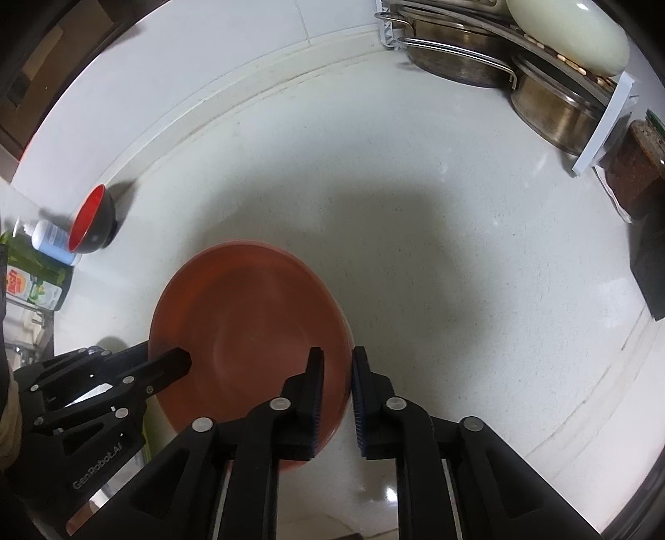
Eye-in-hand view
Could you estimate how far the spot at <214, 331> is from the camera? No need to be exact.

16 cm

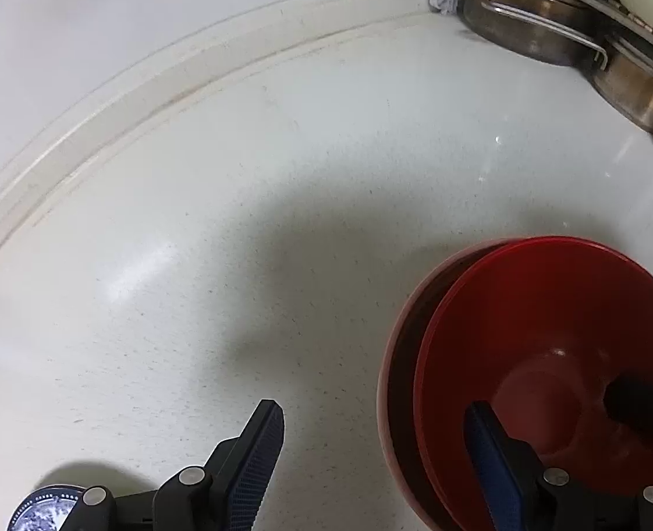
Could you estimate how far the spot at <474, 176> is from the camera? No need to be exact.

24 cm

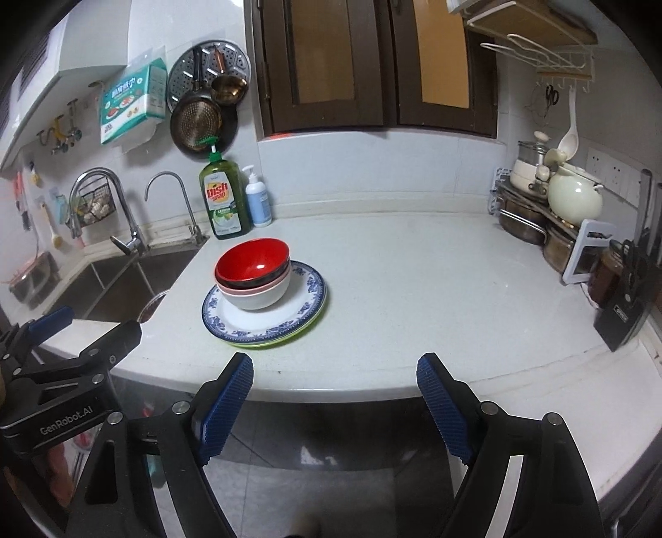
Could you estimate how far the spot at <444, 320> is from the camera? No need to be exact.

37 cm

